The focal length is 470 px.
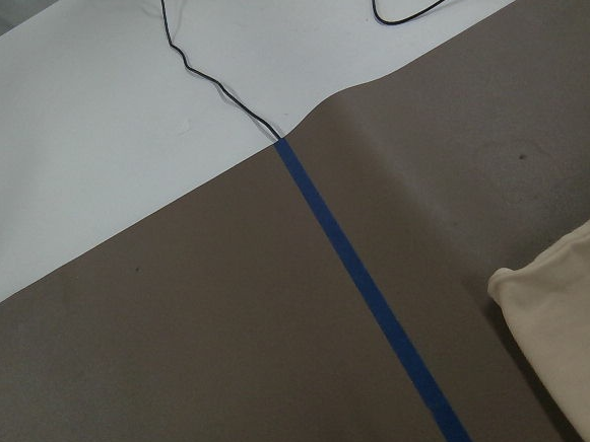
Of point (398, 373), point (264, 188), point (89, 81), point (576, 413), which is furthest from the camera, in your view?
point (89, 81)

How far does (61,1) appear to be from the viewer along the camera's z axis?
848 millimetres

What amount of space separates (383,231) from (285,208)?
7.0 cm

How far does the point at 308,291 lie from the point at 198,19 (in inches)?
20.68

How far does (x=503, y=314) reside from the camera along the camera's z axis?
23.6cm

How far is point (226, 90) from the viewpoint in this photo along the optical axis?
1.869 feet

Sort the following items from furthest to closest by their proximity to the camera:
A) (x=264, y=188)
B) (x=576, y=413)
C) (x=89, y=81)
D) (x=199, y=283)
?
(x=89, y=81)
(x=264, y=188)
(x=199, y=283)
(x=576, y=413)

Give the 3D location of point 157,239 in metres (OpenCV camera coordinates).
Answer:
(-0.099, 0.014, 0.345)

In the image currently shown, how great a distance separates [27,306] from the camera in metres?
0.355

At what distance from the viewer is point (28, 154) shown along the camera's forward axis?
2.097ft

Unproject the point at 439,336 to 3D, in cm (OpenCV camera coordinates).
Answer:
(7.5, 6.0, 24.4)

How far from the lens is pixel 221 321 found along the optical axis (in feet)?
0.961

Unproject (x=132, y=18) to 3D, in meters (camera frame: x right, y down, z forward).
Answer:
(-0.249, -0.311, 0.731)

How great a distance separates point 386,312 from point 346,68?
341mm

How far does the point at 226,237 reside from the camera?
0.325 m

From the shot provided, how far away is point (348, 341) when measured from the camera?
260mm

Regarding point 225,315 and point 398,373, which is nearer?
point 398,373

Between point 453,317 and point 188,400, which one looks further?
point 188,400

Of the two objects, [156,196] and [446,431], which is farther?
[156,196]

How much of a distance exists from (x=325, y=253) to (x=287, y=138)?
0.336 feet

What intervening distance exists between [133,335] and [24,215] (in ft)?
1.168

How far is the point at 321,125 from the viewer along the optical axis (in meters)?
0.344

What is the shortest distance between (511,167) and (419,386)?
5.52 inches
